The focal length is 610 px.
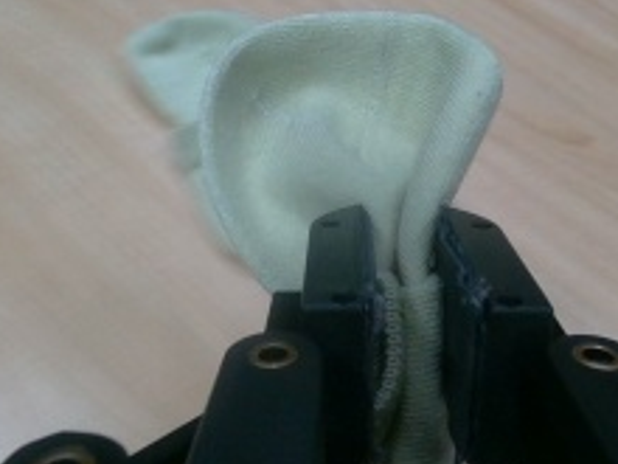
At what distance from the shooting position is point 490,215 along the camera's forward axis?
0.242 m

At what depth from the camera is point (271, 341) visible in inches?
2.91

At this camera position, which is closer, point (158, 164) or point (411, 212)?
point (411, 212)

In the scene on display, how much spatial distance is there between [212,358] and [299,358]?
0.152 m

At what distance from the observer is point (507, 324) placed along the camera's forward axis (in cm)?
7.4

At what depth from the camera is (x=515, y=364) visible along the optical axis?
0.075 meters

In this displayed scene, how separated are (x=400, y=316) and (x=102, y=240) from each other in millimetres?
173

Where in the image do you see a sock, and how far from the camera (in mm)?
[349, 133], 102 mm

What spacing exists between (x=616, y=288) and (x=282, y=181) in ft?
0.587

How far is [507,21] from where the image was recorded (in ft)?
0.955

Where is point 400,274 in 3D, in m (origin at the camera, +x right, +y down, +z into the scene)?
(0.015, 0.007, 0.096)

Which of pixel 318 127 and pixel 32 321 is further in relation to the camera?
pixel 32 321

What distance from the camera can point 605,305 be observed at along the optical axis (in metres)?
0.225

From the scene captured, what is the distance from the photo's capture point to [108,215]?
24.2 centimetres

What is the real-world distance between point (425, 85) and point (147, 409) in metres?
0.153

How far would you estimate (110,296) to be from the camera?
0.226 metres

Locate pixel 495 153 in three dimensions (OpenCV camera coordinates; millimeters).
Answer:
(80, -33, 256)

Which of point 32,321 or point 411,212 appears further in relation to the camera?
point 32,321
